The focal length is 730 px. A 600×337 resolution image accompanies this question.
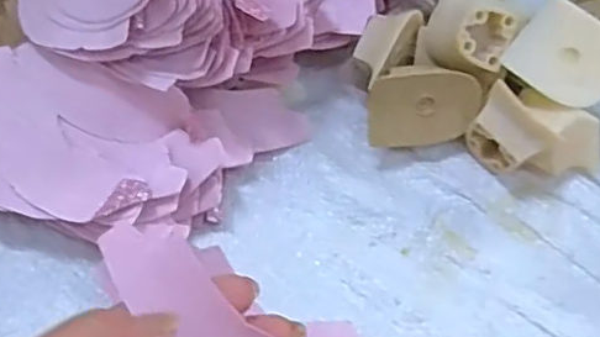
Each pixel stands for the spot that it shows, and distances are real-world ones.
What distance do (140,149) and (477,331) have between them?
181mm

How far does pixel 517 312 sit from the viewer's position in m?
0.36

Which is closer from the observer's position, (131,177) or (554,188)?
(131,177)

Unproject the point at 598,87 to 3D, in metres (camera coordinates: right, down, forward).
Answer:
(0.141, -0.039, 0.356)

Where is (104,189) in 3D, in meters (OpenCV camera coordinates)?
(-0.092, 0.010, 0.335)

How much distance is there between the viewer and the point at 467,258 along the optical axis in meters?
0.37

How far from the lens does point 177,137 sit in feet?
1.16

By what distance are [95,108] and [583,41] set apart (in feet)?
0.79

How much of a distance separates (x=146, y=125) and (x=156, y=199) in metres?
0.04

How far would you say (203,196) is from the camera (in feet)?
1.15

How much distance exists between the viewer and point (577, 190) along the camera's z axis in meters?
0.39

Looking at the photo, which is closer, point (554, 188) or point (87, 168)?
point (87, 168)

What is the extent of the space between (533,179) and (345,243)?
10.5 centimetres

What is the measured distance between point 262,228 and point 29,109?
0.429ft

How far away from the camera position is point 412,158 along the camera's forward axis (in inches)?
15.32

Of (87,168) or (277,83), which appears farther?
(277,83)

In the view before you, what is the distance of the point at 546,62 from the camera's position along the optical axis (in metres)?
0.36

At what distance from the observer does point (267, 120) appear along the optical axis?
0.38 meters

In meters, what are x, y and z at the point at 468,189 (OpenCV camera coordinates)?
(0.086, 0.010, 0.385)

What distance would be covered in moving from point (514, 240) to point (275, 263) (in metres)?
0.12

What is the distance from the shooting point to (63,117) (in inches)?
13.84
